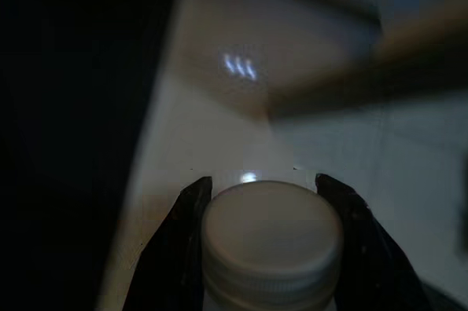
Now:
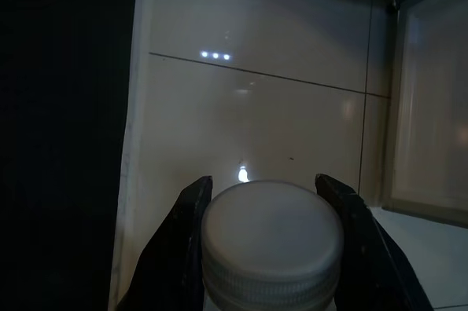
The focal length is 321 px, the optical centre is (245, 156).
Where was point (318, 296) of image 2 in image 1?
on the gripper
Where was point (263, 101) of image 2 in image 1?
[275, 116]
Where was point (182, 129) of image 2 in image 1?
[191, 134]
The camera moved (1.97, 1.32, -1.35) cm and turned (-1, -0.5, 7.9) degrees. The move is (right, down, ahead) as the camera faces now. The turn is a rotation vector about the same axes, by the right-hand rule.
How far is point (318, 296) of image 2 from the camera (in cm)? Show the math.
Match in image 1: it moves with the camera, so can't triangulate
Depth: about 7.2 cm
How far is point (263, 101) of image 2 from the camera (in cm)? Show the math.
Match in image 1: (275, 116)
Lens distortion: small
Corrected for the turn = (275, 116) rotated by (1, 0.5, -7.9) degrees = (272, 106)
Parallax in x = 272 - 263 = 9 px, too small to triangulate
Depth: about 74.3 cm
